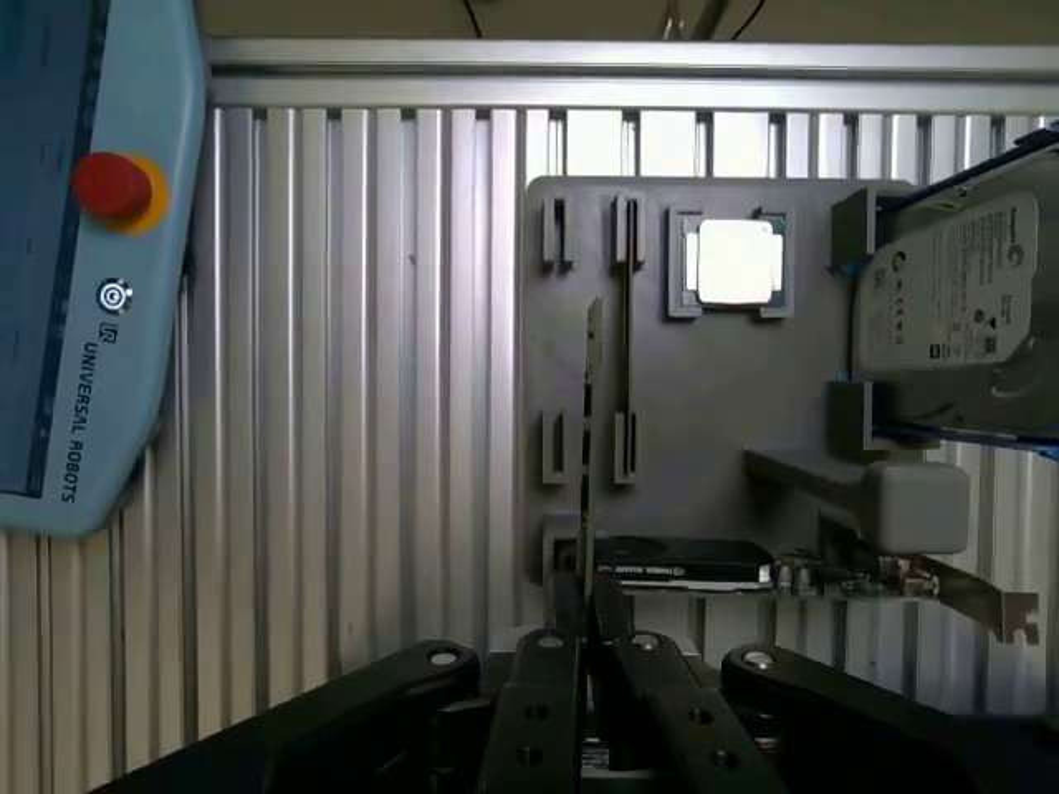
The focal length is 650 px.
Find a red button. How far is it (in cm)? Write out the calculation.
Position in the image: (111, 186)
Endpoints: (112, 154), (112, 219)
Apparent size = 219 − 154 = 65 px
True size ≈ 2.8 cm
Depth = focal length × true size / apparent size = 650 × 2.8 / 65 = 28.0 cm
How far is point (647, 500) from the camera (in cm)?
34.4
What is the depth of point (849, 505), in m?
0.231
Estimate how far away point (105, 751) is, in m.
0.354
